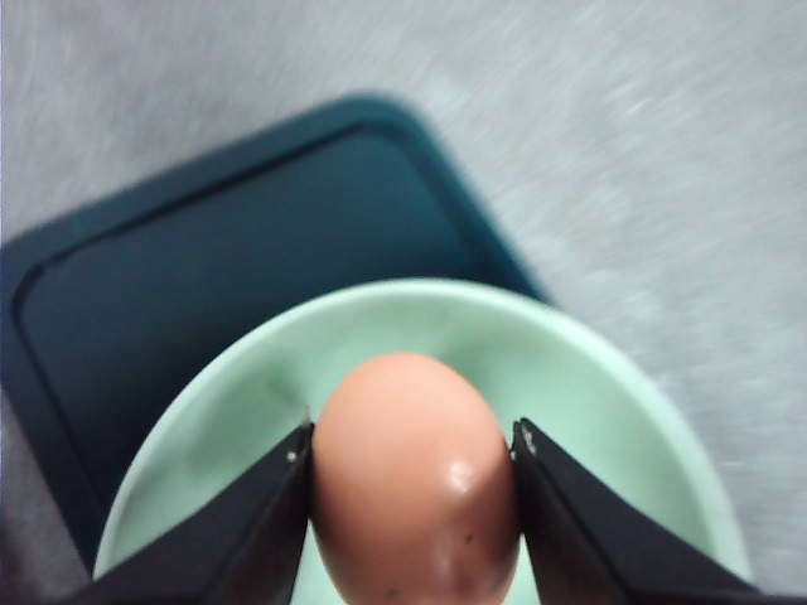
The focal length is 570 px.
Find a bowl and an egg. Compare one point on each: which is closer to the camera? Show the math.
Bowl: pixel (539, 366), depth ≈ 15.0 cm
Egg: pixel (416, 511), depth ≈ 10.0 cm
Depths: 10.0 < 15.0
Closer to the camera: egg
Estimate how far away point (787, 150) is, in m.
0.245
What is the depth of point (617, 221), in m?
0.224
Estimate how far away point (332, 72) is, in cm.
22.8
